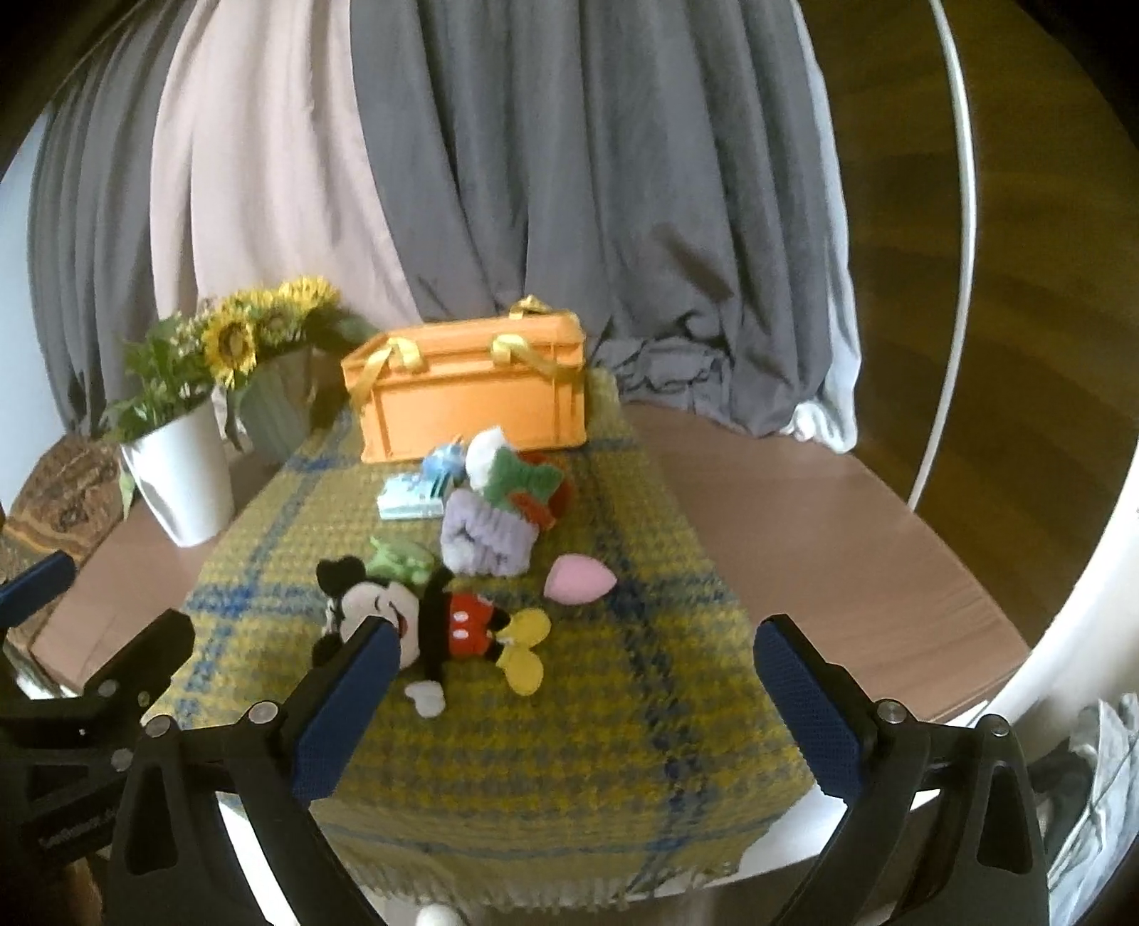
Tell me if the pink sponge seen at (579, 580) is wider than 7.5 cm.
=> No
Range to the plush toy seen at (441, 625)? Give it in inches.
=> The camera is 10.3 in from the plush toy seen at (441, 625).
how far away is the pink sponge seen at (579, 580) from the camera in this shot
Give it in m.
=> 0.310 m.
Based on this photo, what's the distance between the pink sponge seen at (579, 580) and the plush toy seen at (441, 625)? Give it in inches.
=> Roughly 4.1 in.
